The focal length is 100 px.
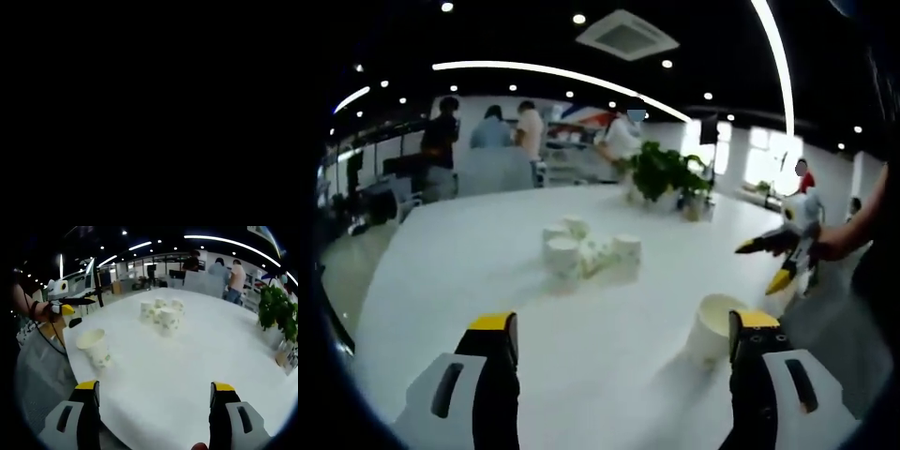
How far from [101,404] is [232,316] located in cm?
73.8

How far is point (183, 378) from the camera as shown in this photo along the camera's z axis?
0.647ft

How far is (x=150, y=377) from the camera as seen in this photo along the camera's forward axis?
0.205 metres

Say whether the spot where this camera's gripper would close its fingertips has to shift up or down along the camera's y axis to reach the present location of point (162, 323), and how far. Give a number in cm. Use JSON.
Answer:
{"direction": "up", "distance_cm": 10.4}

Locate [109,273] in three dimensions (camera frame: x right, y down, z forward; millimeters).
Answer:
(-2539, -3770, 4244)

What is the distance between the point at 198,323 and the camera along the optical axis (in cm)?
38.9

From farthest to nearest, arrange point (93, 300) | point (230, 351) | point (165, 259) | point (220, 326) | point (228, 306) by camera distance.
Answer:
point (165, 259) → point (228, 306) → point (220, 326) → point (93, 300) → point (230, 351)

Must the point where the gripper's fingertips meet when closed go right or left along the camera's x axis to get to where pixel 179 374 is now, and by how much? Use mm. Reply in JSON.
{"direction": "right", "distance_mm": 46}

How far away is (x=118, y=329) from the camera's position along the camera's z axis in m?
0.379

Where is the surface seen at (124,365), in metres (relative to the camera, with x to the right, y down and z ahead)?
(-0.073, 0.065, 0.235)

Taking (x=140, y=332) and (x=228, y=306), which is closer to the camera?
(x=140, y=332)

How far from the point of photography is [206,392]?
0.536 ft

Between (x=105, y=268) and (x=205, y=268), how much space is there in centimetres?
507.0

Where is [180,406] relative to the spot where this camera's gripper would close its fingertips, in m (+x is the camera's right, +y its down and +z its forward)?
(0.039, 0.069, 0.020)

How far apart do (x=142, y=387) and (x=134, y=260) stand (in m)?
6.323

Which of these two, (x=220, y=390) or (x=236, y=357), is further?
(x=236, y=357)

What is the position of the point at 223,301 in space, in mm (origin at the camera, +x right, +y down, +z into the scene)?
(709, -387, 767)

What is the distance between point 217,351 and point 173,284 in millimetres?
4185

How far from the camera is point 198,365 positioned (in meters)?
0.222

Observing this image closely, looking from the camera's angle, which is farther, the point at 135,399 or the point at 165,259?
the point at 165,259

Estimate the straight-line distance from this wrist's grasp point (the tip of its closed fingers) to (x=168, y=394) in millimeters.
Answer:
70

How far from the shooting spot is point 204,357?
24.0 cm

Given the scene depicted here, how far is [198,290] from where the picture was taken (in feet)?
3.178

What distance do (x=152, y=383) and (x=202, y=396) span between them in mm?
109

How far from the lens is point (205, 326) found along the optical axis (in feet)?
1.209

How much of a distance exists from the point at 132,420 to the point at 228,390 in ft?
0.517

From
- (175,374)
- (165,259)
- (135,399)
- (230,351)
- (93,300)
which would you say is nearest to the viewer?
(135,399)
